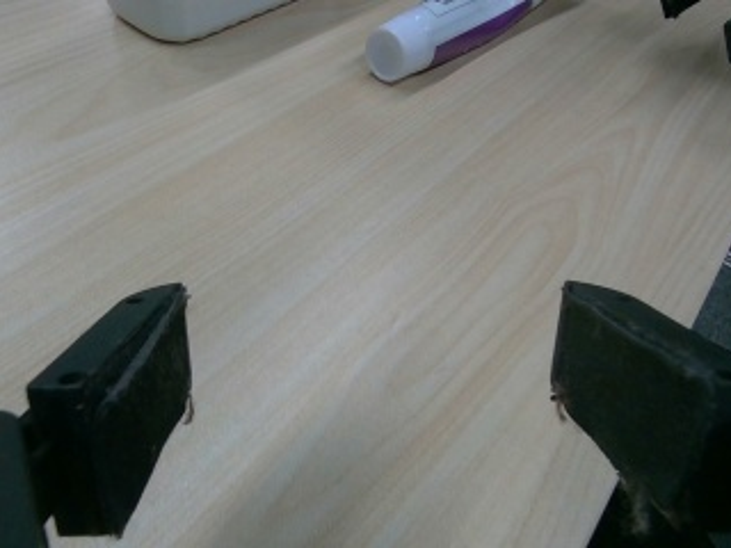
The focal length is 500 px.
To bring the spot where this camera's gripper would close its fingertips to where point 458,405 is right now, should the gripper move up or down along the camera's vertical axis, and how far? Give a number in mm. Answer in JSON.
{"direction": "down", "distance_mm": 33}

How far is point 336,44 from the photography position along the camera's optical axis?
11.17 inches

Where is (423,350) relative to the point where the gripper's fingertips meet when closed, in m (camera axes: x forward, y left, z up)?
(0.053, -0.017, -0.018)

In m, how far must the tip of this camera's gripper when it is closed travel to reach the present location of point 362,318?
0.06

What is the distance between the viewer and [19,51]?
23.8 cm

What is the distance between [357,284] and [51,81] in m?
0.18

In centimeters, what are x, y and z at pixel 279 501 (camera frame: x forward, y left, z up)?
(13.1, 2.3, -6.1)

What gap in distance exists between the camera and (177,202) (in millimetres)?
191

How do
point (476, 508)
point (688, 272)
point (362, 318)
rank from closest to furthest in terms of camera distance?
point (476, 508), point (362, 318), point (688, 272)

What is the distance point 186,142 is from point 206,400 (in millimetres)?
122

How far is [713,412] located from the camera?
65 millimetres

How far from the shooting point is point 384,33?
0.802ft

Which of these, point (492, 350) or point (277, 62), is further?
point (277, 62)

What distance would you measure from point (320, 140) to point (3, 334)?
147mm

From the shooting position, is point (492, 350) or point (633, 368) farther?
point (492, 350)

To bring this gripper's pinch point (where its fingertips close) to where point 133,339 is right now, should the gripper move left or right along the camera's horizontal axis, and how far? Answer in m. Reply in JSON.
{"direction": "left", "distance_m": 0.038}

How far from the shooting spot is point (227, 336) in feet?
0.52

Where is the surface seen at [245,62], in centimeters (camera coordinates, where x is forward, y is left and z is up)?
(26.0, 6.4, 11.3)

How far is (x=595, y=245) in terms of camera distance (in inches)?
8.31

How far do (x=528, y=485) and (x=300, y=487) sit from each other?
0.214 ft

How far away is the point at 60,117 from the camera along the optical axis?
8.33 inches

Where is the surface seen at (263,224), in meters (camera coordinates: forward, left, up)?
(0.191, 0.040, 0.019)

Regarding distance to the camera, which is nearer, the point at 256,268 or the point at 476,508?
the point at 476,508

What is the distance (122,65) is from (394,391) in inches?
8.40

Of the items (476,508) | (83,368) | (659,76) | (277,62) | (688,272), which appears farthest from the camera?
(659,76)

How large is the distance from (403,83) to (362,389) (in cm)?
18.0

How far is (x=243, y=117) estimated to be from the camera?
23.0 centimetres
